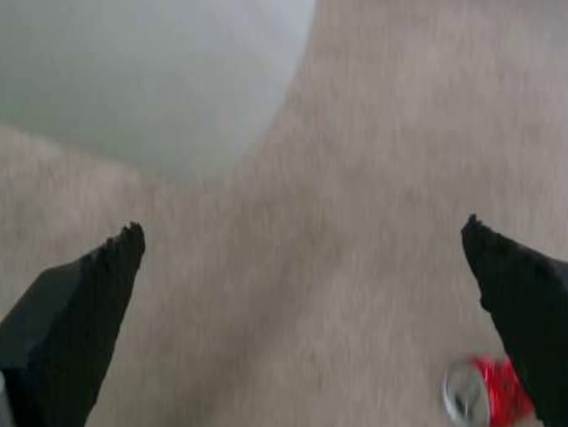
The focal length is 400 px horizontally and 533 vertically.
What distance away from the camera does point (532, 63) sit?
0.76 meters

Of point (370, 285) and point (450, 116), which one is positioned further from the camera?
point (450, 116)

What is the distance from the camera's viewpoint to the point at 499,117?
2.193ft

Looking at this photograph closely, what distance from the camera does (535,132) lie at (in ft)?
2.13

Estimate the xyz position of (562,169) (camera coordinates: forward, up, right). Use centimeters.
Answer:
(60.3, 4.9, 41.9)

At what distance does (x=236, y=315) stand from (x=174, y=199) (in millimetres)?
164

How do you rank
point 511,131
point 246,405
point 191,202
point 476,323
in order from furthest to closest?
1. point 511,131
2. point 191,202
3. point 476,323
4. point 246,405

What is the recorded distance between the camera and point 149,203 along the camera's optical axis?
0.54 m

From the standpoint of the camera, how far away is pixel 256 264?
48.9cm

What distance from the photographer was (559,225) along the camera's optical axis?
1.780 feet

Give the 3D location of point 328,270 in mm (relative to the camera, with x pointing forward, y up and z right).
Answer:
(491, -54, 55)

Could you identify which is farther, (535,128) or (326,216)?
(535,128)

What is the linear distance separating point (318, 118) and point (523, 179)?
0.31m

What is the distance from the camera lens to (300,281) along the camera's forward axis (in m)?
0.48

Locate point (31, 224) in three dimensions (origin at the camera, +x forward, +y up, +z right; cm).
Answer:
(52.4, -1.1, -34.4)

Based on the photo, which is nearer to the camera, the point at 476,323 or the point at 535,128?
the point at 476,323

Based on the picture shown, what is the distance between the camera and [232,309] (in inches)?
18.00

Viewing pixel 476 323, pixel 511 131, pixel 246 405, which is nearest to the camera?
pixel 246 405

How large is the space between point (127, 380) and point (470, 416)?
352mm

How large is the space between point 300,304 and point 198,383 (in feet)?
0.45

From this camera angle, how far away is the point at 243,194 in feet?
1.78

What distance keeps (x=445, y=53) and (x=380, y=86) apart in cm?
16.5

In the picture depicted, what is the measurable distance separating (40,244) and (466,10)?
2.879 feet
